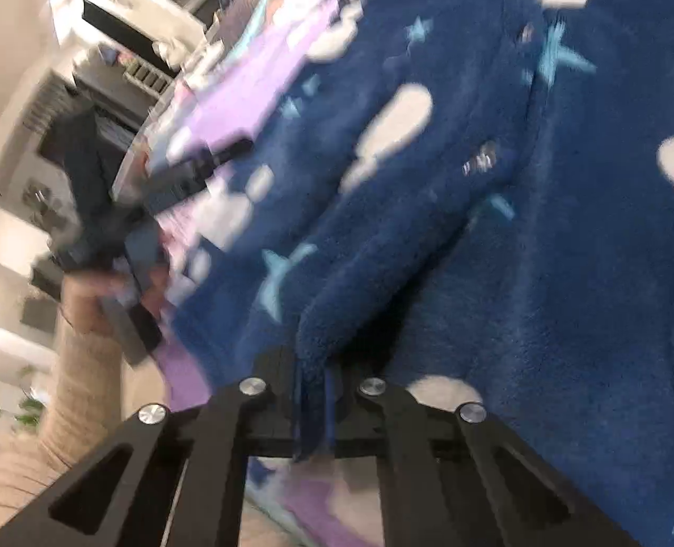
Q1. Which one is more in the foreground, point (194,91) or point (89,73)?
A1. point (194,91)

Q2. Which one is more in the foreground, point (341,504) or point (262,408)?
A2. point (262,408)

Q3. Which one is more in the foreground, point (549,313) or point (79,57)?
A3. point (549,313)

